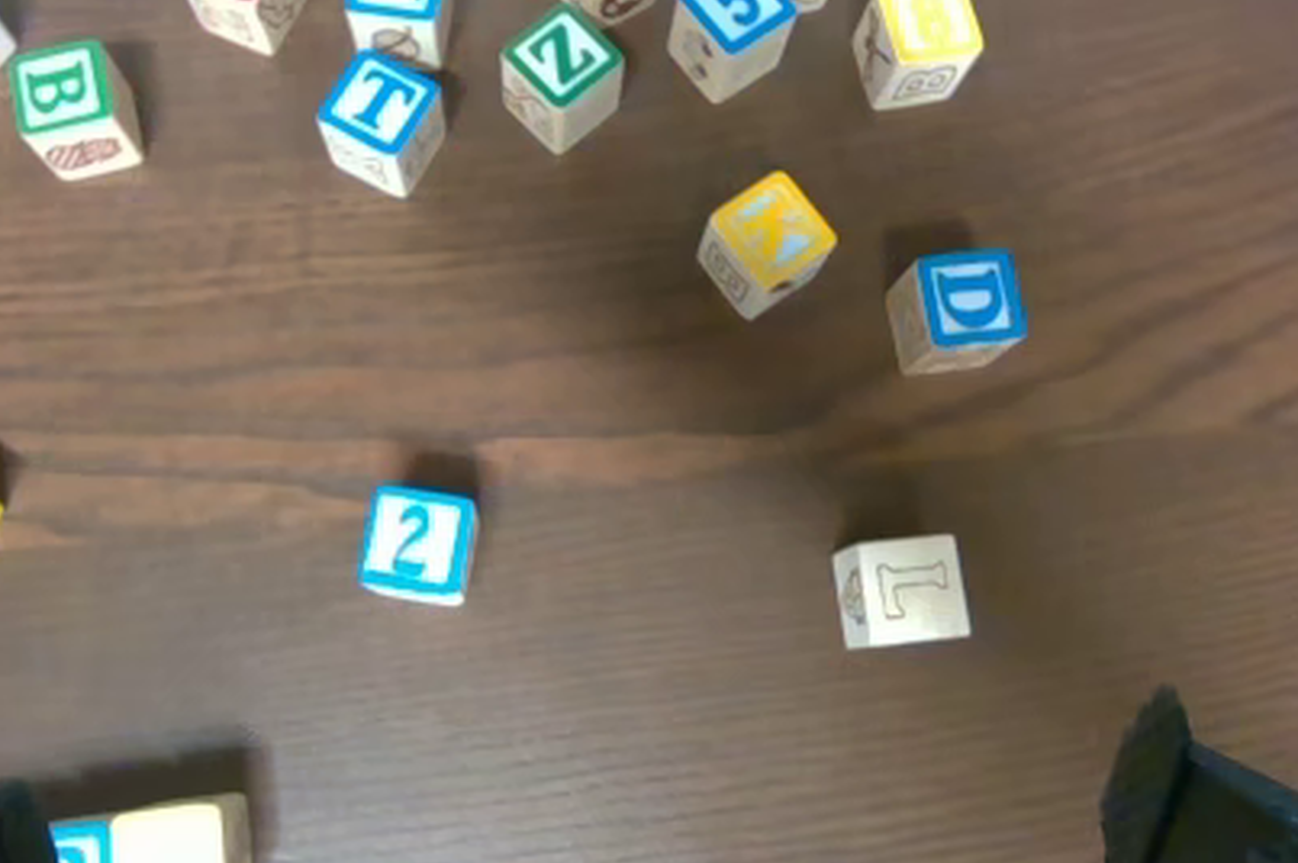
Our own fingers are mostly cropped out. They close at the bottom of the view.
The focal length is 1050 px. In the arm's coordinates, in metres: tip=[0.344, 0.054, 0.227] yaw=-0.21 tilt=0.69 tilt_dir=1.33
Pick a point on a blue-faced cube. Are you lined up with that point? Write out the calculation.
Blue-faced cube: pixel (423, 523)
Where the gripper would land if lowered straight down: (547, 777)
Offset right in the picture: about -0.037 m
Offset up in the picture: about 0.072 m
Picture right, in the arm's axes = (cos(yaw), sin(yaw)) = (cos(-0.21), sin(-0.21)) = (0.978, -0.208)
Picture up, in the arm's axes = (-sin(yaw), cos(yaw)) = (0.208, 0.978)
Move = offset right * picture right + offset up * picture up = -0.037 * (0.978, -0.208) + 0.072 * (0.208, 0.978) = (-0.021, 0.078) m
Target = tip + move = (0.344, 0.054) + (-0.021, 0.078) = (0.323, 0.132) m
Length of the move = sqrt((-0.021)^2 + 0.078^2) = 0.081 m
Lined up (within 0.02 m)? 0.081 >= 0.02, so no
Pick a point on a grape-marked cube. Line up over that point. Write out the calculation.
Grape-marked cube: pixel (951, 301)
Where the gripper would land if lowered straight down: (547, 777)
Offset right in the picture: about 0.123 m
Offset up in the picture: about 0.142 m
Picture right, in the arm's axes = (cos(yaw), sin(yaw)) = (cos(-0.21), sin(-0.21)) = (0.978, -0.208)
Picture up, in the arm's axes = (-sin(yaw), cos(yaw)) = (0.208, 0.978)
Move = offset right * picture right + offset up * picture up = 0.123 * (0.978, -0.208) + 0.142 * (0.208, 0.978) = (0.150, 0.113) m
Target = tip + move = (0.344, 0.054) + (0.150, 0.113) = (0.494, 0.167) m
Length of the move = sqrt(0.150^2 + 0.113^2) = 0.188 m
Lined up before the move (within 0.02 m)? 0.188 >= 0.02, so no
